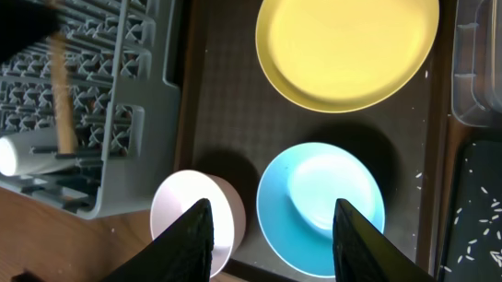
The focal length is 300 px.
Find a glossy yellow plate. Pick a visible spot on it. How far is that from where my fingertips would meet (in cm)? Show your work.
Where the fingertips would meet: pixel (268, 224), depth ≈ 9.5 cm
Glossy yellow plate: pixel (348, 18), depth ≈ 31.6 cm
Forward = object depth − fingertip depth = 31.6 − 9.5 = 22.1 cm
Right of the fingertips ≈ 8.4 cm
Down from the fingertips ≈ -13.6 cm
Total distance = √(forward² + right² + down²) = √(22.1² + 8.4² + (-13.6)²) = 27.3 cm
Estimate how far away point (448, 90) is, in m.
0.271
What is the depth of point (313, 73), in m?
0.328
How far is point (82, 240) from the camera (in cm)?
48.2
